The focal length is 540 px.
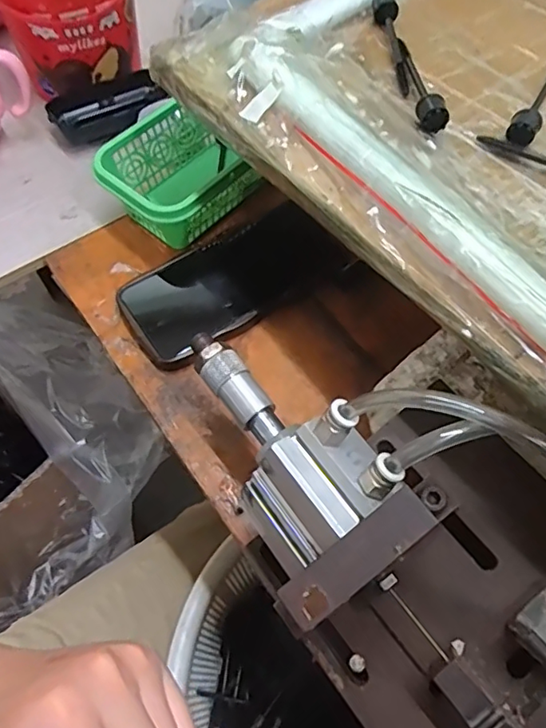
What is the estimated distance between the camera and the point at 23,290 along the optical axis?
127.4 cm

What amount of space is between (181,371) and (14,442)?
58.7 centimetres

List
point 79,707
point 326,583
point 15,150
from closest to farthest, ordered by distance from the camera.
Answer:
point 79,707 < point 326,583 < point 15,150

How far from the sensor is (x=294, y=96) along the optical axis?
29.5 centimetres

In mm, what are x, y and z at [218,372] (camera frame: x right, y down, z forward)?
(-30, 5, 295)

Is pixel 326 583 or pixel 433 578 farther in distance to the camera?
pixel 433 578

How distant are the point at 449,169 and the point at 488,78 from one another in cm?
8.4

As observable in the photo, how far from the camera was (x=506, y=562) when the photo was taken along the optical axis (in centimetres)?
27.3

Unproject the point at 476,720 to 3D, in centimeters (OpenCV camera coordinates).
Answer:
(8.5, 14.8, 23.1)

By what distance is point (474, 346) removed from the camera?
0.778ft

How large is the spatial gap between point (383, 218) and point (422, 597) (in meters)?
0.189

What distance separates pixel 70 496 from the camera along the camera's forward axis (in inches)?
25.18

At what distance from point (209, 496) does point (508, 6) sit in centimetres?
37.2

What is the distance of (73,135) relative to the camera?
0.491 m

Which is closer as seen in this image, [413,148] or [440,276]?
[440,276]

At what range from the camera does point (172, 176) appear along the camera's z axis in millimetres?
466

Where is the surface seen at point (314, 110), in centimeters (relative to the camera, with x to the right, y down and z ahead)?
(2.2, -13.6, 28.9)

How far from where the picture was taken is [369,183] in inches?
10.51

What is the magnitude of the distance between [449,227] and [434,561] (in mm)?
167

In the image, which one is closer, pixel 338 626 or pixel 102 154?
pixel 338 626

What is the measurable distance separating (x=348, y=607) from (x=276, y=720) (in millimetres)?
250

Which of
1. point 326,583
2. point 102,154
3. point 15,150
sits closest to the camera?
point 326,583

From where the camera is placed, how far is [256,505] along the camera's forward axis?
27.2cm
